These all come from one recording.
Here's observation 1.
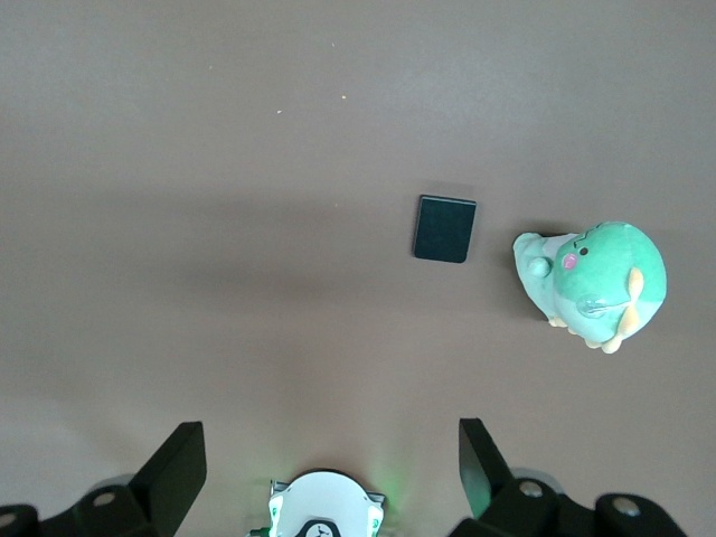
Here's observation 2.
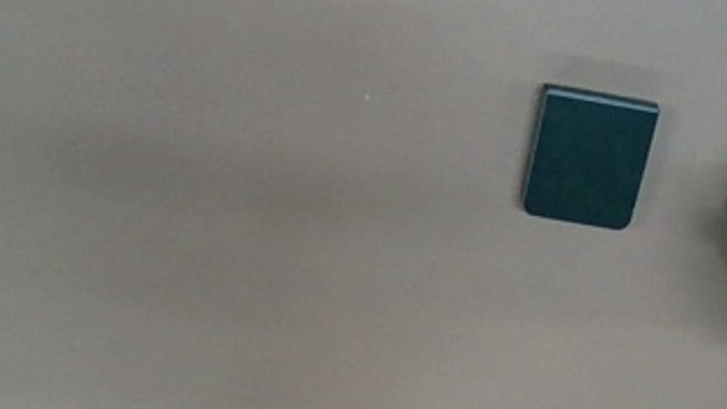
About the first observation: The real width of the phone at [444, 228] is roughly 7.4 cm.
